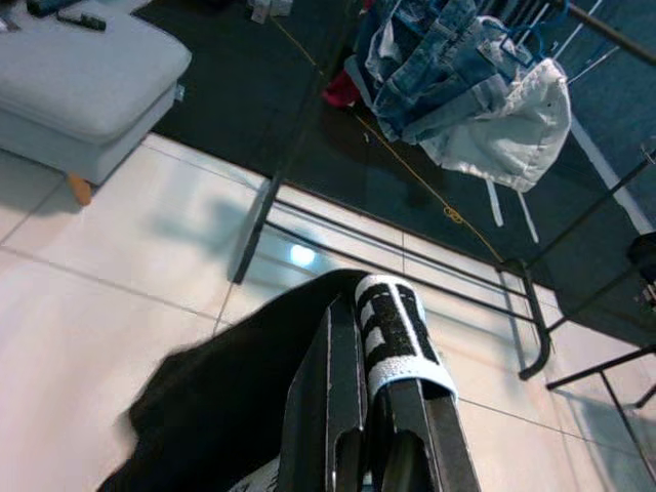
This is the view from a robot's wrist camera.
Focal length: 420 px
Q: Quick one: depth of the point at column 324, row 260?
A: 119.0 cm
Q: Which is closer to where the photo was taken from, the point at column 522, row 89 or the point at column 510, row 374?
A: the point at column 522, row 89
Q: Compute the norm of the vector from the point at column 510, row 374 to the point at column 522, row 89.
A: 85.8 cm
